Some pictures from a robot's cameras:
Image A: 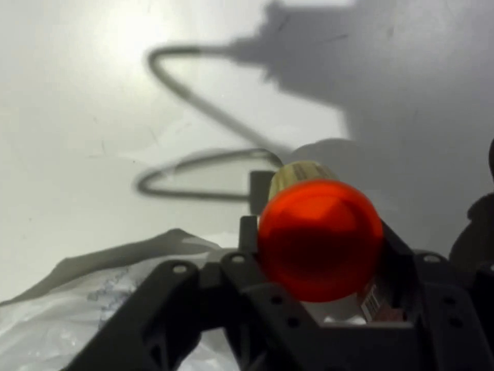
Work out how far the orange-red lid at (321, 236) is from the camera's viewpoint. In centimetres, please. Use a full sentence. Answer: The camera sees the orange-red lid at (321, 236) at a depth of 14.6 centimeters.
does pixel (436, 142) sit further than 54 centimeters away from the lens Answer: No.
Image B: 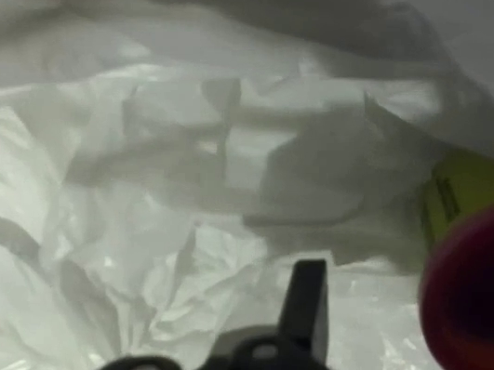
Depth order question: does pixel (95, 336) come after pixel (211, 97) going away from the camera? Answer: Yes.
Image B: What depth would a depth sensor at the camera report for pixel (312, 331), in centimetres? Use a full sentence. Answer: Pixel (312, 331) has a depth from the camera of 12.6 centimeters.
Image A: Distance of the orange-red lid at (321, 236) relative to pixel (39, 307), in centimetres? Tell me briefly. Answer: Straight-line distance, pixel (39, 307) to the orange-red lid at (321, 236): 15.4 centimeters.
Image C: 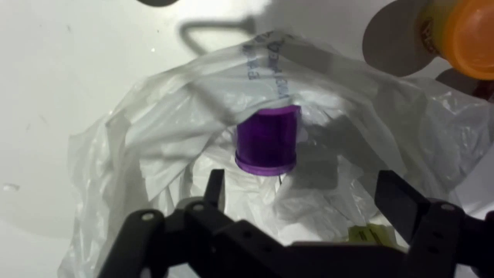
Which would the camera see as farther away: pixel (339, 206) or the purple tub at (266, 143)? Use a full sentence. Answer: When pixel (339, 206) and the purple tub at (266, 143) are compared by camera distance, the farther is pixel (339, 206).
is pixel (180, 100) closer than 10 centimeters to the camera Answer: No.
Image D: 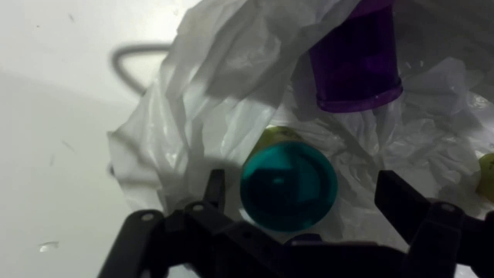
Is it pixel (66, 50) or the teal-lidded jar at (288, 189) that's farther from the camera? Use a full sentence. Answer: Between pixel (66, 50) and the teal-lidded jar at (288, 189), the object deeper in the scene is pixel (66, 50).
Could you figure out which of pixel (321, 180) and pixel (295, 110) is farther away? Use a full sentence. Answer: Of pixel (321, 180) and pixel (295, 110), the one with the larger depth is pixel (295, 110).
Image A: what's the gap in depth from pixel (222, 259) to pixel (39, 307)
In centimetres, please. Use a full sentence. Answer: Subtracting the depth of pixel (222, 259) from that of pixel (39, 307) gives 7.3 centimeters.
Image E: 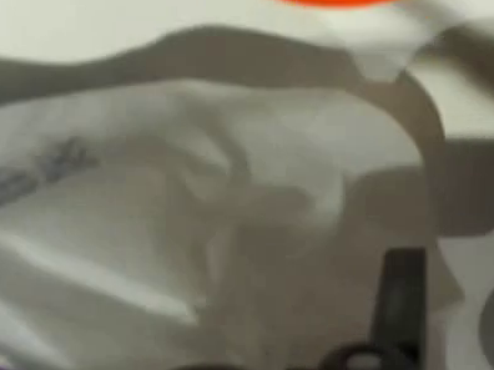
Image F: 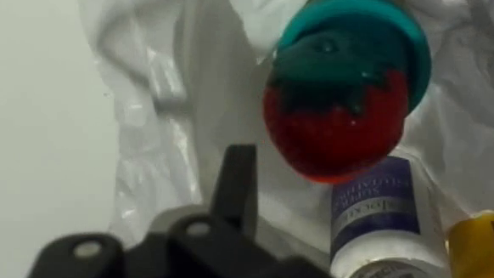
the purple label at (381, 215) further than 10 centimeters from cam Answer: Yes.
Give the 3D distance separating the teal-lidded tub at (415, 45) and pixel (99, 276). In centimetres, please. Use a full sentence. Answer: The actual distance between the teal-lidded tub at (415, 45) and pixel (99, 276) is close to 12.4 centimeters.
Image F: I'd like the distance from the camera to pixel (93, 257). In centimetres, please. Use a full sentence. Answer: From the lens, pixel (93, 257) is about 10.9 centimeters away.
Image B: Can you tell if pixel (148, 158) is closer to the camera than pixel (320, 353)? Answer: No.
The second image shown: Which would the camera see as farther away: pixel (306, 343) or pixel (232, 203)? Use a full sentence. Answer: When pixel (306, 343) and pixel (232, 203) are compared by camera distance, the farther is pixel (232, 203).
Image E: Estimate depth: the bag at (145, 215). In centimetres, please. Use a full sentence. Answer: The image puts the bag at (145, 215) at a depth of 16.5 centimeters.
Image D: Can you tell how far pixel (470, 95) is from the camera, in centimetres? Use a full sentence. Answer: Pixel (470, 95) lies at roughly 17.5 centimeters from the camera.
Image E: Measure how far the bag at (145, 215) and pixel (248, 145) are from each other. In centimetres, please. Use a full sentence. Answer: Measured in 3D, the distance from the bag at (145, 215) to pixel (248, 145) is 3.1 centimeters.
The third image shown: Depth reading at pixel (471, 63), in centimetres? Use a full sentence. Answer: Measured from the camera, pixel (471, 63) is 14.9 centimeters away.
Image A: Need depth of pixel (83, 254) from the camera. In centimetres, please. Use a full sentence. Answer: Pixel (83, 254) sits 25.9 centimeters from the camera.
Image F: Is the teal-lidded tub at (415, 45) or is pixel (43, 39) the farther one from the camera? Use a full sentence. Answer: Seen from the camera, of the teal-lidded tub at (415, 45) and pixel (43, 39) the further one is pixel (43, 39).
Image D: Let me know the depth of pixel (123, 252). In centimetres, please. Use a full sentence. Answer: Pixel (123, 252) has a depth from the camera of 8.9 centimeters.
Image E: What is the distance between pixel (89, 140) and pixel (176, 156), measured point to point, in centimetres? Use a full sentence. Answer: The Euclidean distance from pixel (89, 140) to pixel (176, 156) measures 1.6 centimeters.
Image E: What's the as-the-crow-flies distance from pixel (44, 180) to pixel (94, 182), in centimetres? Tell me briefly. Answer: Straight-line distance, pixel (44, 180) to pixel (94, 182): 0.8 centimeters.
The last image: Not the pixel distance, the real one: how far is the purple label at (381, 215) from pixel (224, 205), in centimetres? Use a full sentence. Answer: The distance separating the purple label at (381, 215) and pixel (224, 205) is roughly 12.2 centimeters.
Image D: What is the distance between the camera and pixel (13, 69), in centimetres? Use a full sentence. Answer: The distance between the camera and pixel (13, 69) comes out to 17.5 centimeters.
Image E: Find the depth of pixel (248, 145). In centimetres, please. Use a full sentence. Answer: Seen from the camera, pixel (248, 145) lies at a depth of 18.6 centimeters.
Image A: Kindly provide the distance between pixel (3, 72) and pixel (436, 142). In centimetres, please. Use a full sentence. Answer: As the crow flies, pixel (3, 72) to pixel (436, 142) is 26.1 centimeters.
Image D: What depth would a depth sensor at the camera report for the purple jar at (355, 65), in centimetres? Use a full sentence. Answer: The image puts the purple jar at (355, 65) at a depth of 14.3 centimeters.
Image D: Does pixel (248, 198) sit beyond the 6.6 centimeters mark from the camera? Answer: Yes.
